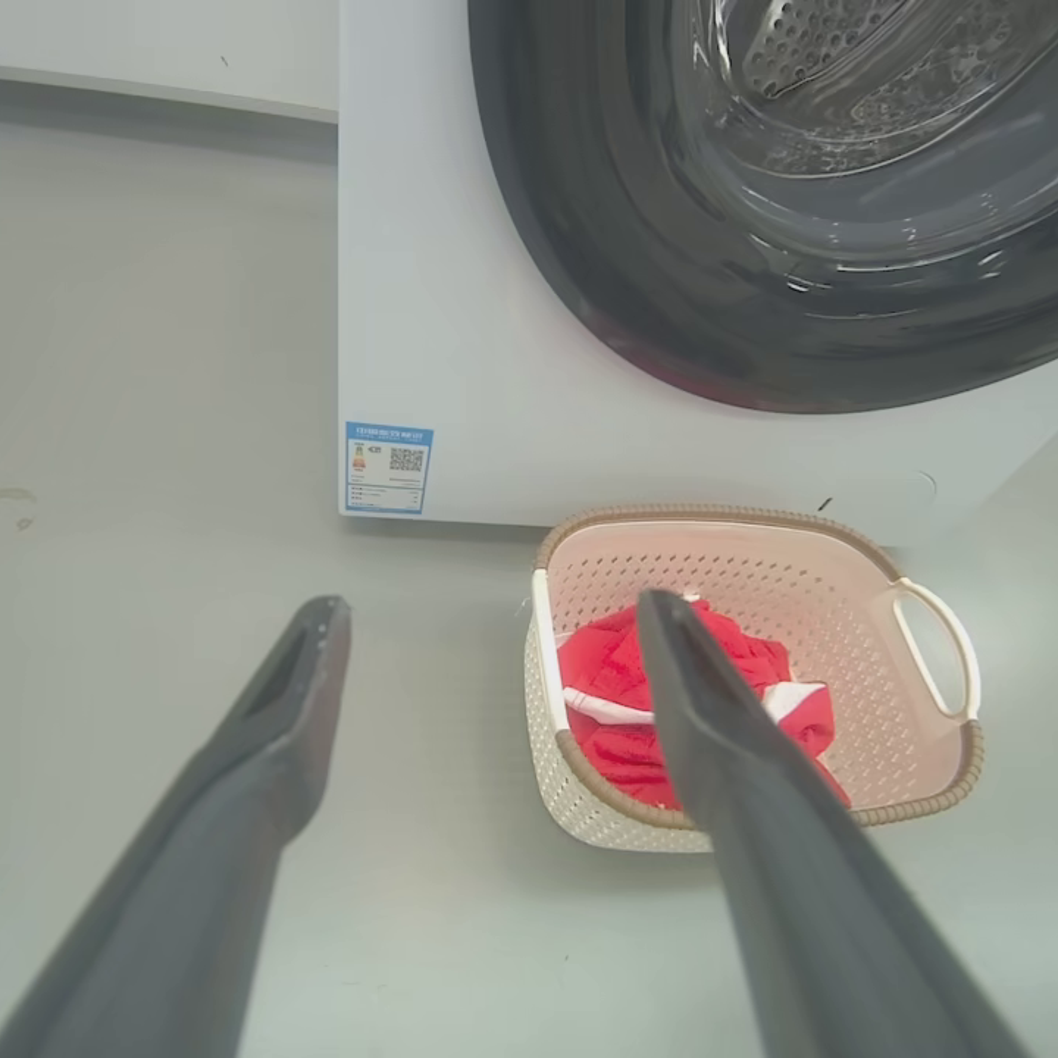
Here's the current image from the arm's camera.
Question: Find the true width of the printed label near (385, 450). (Unit: cm) Just the number.
Answer: 6.5

